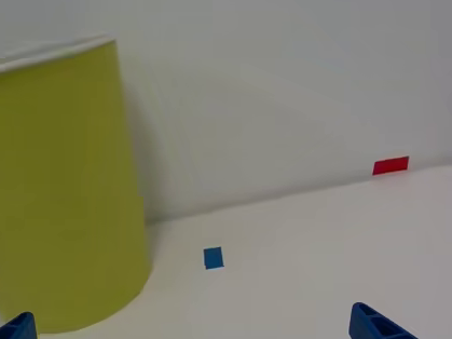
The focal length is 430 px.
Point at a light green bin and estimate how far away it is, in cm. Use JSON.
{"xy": [38, 186], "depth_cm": 31.1}
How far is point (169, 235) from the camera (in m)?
0.499
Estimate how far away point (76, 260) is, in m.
0.350
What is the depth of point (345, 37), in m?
0.456
